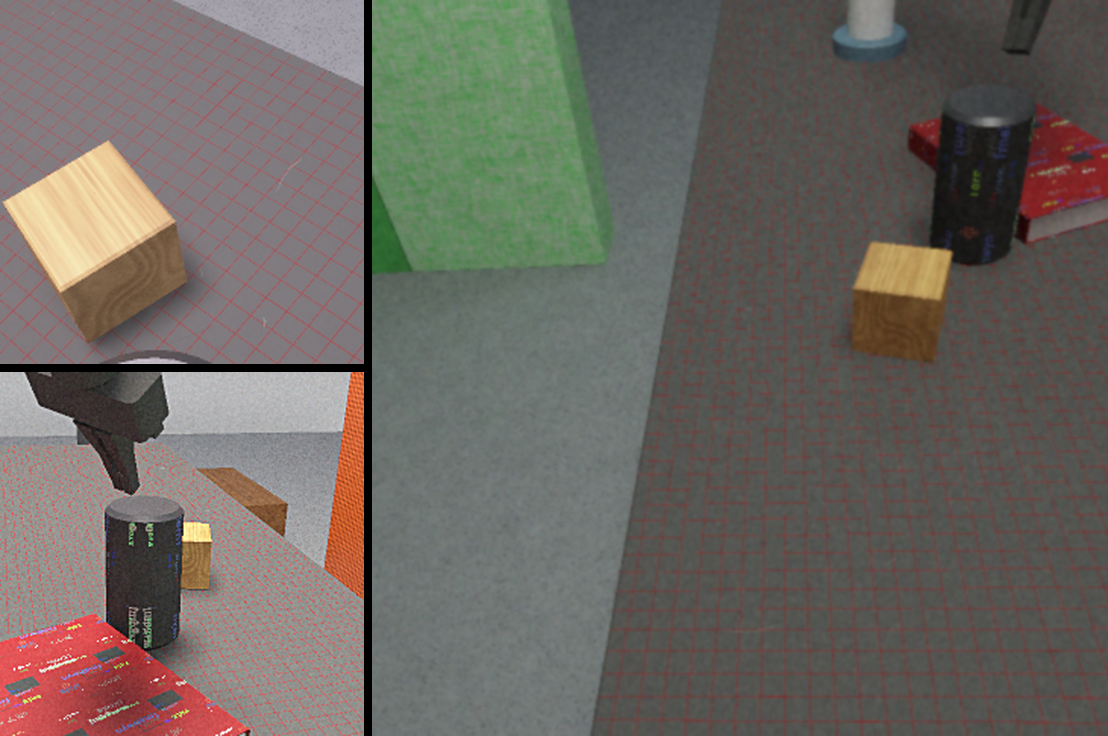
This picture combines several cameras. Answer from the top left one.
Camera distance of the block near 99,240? Approx. 28.2cm
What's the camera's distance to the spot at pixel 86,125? Approx. 39.7cm
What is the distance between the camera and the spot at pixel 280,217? Approx. 34.7cm
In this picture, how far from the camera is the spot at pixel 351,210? Approx. 34.5cm
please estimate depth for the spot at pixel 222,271 Approx. 33.2cm
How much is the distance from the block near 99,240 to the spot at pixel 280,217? Approx. 10.6cm
